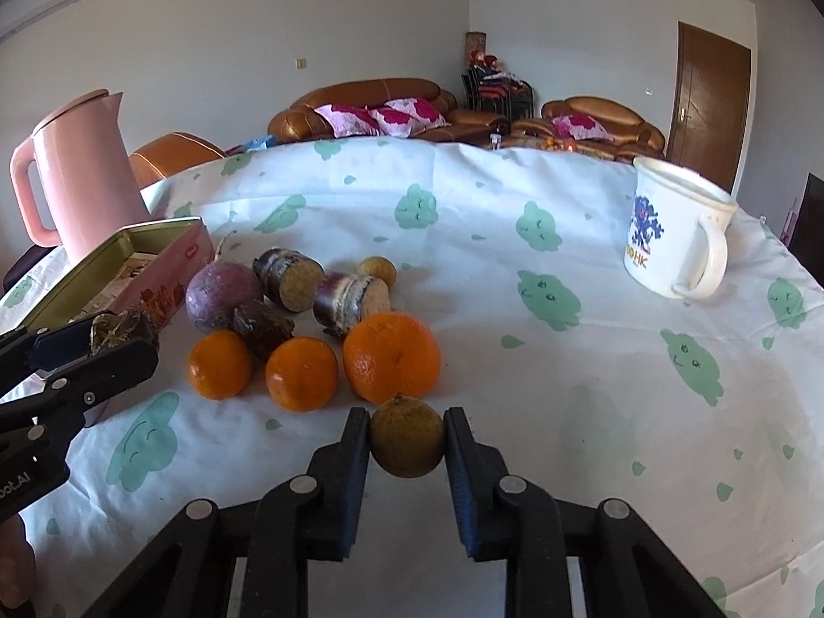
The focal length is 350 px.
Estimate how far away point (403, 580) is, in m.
0.11
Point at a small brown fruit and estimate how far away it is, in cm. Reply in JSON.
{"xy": [407, 437], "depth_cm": 10.5}
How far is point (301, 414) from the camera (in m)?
0.17
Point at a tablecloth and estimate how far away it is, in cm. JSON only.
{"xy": [570, 347], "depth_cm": 19.2}
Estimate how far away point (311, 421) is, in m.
0.16
